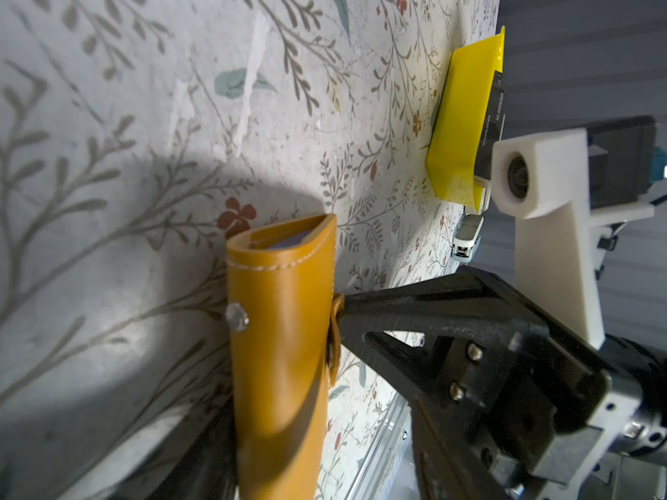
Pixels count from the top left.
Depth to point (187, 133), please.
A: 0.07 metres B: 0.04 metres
A
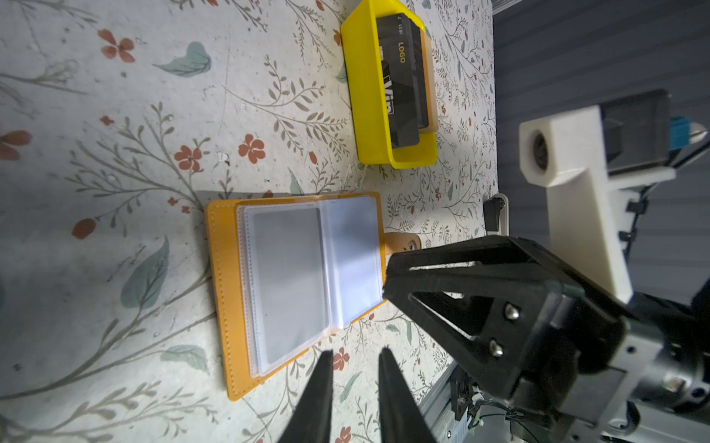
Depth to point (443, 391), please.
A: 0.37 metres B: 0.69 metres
A
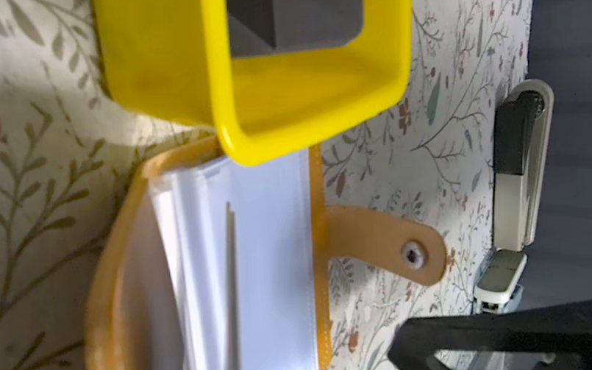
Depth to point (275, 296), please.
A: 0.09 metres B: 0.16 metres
B
